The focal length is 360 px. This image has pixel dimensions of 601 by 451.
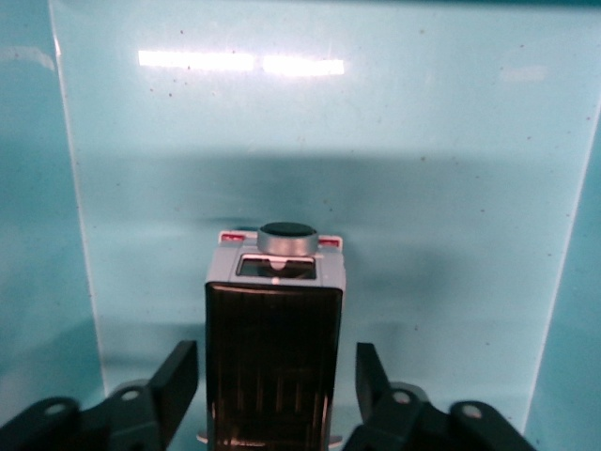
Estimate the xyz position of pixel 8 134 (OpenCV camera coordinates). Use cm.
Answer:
(-9.6, -3.0, 11.7)

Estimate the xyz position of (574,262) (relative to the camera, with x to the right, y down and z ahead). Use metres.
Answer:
(0.124, 0.016, 0.164)

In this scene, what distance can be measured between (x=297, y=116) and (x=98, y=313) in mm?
127

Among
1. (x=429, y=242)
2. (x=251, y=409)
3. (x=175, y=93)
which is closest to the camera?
(x=251, y=409)

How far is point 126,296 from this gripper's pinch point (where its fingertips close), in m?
0.075

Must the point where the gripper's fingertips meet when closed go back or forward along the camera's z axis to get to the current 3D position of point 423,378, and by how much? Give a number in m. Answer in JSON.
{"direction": "forward", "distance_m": 0.019}

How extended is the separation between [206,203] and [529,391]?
18.9cm

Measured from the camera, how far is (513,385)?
18.6 cm

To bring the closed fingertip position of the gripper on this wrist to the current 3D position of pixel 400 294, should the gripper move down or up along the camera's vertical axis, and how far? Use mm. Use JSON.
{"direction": "up", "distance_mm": 28}

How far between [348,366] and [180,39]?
162mm

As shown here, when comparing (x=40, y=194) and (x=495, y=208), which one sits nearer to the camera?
(x=40, y=194)

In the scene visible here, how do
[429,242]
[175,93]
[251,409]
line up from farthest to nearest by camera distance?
1. [429,242]
2. [175,93]
3. [251,409]

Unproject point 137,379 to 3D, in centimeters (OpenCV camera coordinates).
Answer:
(-8.1, 7.5, 17.7)

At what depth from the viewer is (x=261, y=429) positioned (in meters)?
0.123

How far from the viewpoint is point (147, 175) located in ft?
0.493

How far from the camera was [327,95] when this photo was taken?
14.4 cm

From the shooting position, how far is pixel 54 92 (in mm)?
137

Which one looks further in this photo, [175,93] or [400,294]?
[400,294]

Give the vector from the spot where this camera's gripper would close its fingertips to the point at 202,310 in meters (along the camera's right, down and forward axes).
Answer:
(-0.036, -0.021, 0.004)

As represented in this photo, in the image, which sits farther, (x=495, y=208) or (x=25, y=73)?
(x=495, y=208)

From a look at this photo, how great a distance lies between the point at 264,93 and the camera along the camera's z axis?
0.143 metres

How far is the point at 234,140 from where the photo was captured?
0.484 feet

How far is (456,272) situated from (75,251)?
0.169m

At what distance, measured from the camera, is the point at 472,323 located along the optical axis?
17.5 cm

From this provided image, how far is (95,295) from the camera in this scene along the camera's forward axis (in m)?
0.164

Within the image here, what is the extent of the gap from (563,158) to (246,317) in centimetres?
14.8

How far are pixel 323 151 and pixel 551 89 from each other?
96mm
